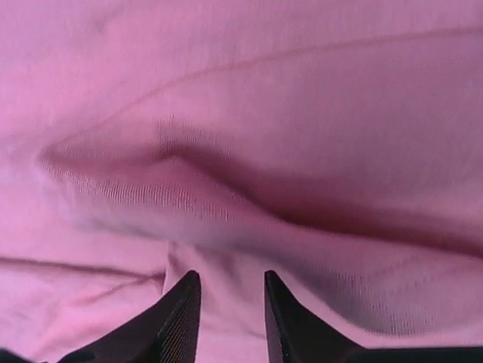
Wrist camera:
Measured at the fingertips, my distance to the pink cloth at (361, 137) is 68 millimeters.
